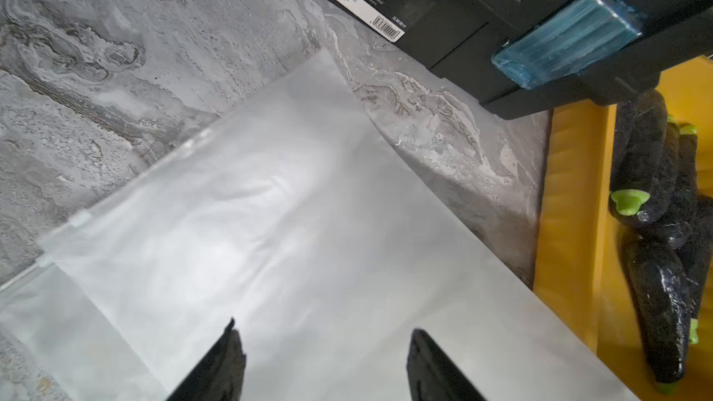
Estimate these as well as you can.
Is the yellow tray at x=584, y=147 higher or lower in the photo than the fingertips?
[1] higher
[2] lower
1
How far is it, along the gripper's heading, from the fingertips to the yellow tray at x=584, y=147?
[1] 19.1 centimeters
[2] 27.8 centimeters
1
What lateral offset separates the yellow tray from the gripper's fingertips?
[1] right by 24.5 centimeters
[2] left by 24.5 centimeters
1
